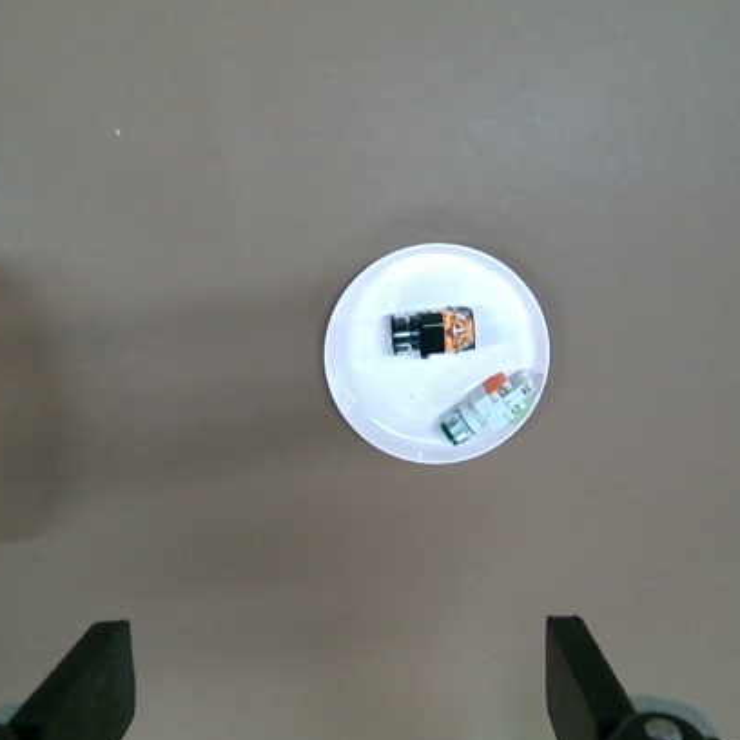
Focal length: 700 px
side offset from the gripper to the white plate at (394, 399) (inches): right by 0.9
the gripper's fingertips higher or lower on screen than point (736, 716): higher
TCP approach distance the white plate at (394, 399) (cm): 44.0
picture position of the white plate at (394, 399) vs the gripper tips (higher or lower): higher
